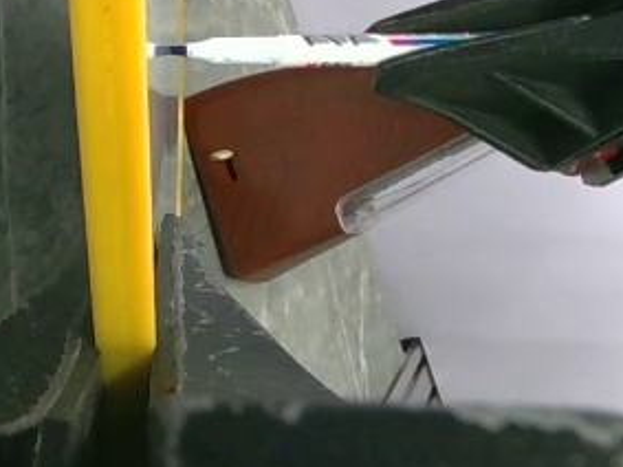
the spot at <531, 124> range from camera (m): 0.30
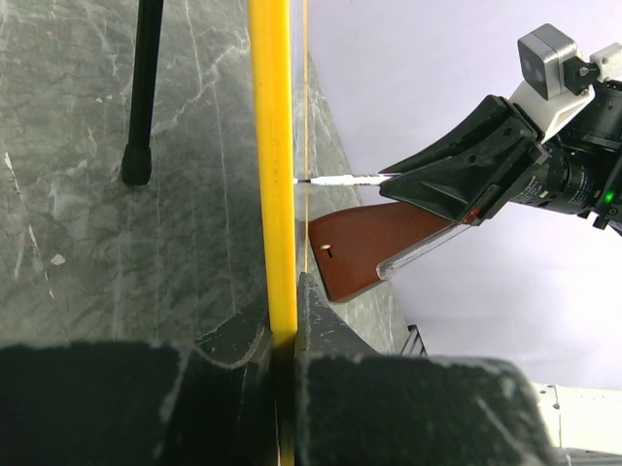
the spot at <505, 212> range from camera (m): 0.68
